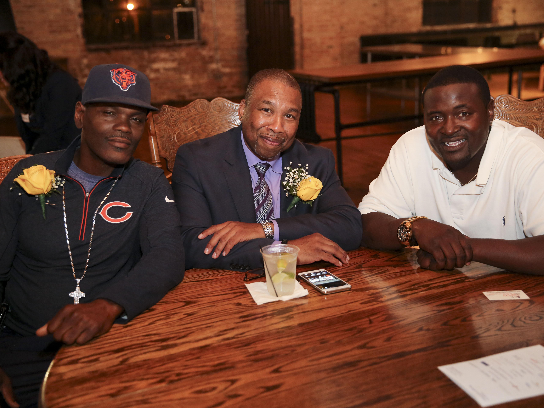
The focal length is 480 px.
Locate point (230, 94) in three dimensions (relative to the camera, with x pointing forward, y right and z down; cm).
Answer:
(1114, -96, -254)

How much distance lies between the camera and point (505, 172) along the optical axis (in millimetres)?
1826

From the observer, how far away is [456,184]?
1937 mm

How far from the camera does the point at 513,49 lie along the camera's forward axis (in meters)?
7.91

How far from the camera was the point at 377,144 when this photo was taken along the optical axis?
22.1 ft

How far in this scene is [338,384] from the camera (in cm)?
103

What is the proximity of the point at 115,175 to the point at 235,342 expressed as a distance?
91 centimetres

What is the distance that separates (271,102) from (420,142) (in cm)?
66

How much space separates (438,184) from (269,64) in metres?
9.42

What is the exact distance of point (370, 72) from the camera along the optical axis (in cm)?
505

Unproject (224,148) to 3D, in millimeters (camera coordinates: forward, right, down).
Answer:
(2099, -206, -244)

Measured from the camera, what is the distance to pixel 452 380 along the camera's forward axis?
3.35 feet

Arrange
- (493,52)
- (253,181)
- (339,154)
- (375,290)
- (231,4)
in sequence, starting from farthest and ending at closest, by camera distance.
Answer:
1. (231,4)
2. (493,52)
3. (339,154)
4. (253,181)
5. (375,290)

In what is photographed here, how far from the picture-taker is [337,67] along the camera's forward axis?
584 centimetres

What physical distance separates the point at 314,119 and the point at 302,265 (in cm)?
327

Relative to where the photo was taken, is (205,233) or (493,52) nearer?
(205,233)

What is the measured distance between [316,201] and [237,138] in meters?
0.45

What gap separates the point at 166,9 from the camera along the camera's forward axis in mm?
10125

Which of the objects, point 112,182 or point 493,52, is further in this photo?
point 493,52

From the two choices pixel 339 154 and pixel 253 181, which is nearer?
pixel 253 181

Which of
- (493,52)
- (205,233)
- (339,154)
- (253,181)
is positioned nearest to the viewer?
(205,233)

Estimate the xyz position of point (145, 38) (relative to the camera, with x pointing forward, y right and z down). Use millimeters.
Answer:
(10219, -2695, -3519)

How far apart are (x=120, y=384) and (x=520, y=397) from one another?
85 cm
